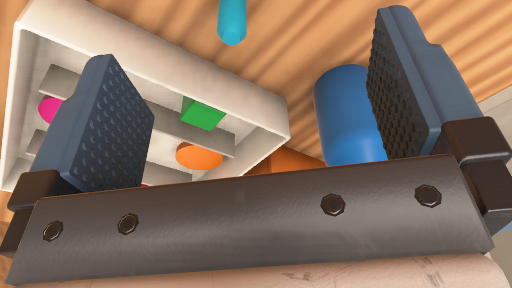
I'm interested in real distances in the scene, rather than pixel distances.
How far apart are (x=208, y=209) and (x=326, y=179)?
2.5 cm

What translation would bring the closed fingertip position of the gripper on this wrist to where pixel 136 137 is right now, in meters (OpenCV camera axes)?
(-0.045, 0.027, 0.000)

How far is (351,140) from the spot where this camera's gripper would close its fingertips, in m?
0.120

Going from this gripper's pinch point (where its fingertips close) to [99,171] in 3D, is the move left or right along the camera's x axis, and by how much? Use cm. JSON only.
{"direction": "left", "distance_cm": 4.7}

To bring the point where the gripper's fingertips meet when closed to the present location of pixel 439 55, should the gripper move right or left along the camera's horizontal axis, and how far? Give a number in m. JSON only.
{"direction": "right", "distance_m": 0.054}

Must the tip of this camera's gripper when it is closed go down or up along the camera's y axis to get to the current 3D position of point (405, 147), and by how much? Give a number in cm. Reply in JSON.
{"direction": "down", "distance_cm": 3.0}

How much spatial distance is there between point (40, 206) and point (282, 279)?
0.059 metres

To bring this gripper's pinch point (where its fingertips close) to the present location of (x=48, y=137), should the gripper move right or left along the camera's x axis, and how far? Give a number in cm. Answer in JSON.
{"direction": "left", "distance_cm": 6.0}

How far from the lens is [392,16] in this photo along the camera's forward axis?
10.3cm

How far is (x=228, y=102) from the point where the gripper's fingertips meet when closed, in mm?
119

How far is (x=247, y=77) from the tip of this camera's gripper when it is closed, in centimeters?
14.8

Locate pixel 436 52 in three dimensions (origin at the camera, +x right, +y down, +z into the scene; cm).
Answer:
(5.1, -2.6, 9.0)

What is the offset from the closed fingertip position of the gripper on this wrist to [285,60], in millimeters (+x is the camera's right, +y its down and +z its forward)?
(27, -39, 132)

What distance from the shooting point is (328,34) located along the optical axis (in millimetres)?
240

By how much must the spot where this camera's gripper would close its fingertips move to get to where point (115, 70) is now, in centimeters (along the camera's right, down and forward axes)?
(-4.9, 0.2, -0.8)

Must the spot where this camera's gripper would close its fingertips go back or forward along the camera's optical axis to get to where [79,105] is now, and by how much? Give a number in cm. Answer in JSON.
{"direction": "back", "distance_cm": 2.4}

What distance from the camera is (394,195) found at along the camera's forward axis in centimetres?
6.2

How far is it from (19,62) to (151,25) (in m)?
0.087

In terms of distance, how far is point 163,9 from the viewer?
220mm

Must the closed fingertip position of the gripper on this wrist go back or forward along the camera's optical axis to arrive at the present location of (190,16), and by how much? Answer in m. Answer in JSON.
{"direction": "forward", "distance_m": 0.097}
